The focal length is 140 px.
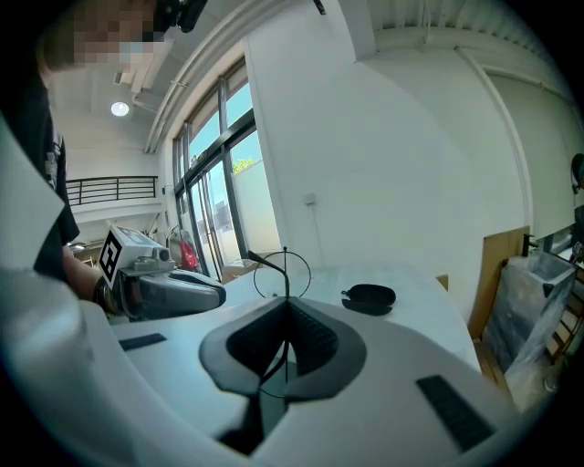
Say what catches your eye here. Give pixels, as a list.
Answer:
- thin black wire-rimmed glasses (282,272)

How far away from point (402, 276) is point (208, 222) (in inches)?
112.70

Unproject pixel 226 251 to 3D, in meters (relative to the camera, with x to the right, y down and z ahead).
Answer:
(-1.140, 0.369, 2.294)

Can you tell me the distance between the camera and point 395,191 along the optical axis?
2.525 feet

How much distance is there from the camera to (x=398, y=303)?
1.167 ft

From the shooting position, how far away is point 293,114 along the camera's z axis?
102.6cm

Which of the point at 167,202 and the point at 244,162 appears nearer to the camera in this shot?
the point at 244,162

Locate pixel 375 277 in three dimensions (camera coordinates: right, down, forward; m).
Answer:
(0.394, 0.221, 0.565)

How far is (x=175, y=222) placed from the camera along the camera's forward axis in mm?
3229

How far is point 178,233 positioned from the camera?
2.489 meters

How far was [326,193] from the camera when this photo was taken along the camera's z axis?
1.020 metres

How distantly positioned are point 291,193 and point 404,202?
868mm

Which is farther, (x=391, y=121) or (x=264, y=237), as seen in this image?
(x=264, y=237)

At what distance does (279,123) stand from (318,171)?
0.642m

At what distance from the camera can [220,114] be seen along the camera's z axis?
6.121ft

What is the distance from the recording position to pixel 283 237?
50.16 inches

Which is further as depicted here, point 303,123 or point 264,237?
point 264,237

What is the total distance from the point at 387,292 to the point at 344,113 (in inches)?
46.88
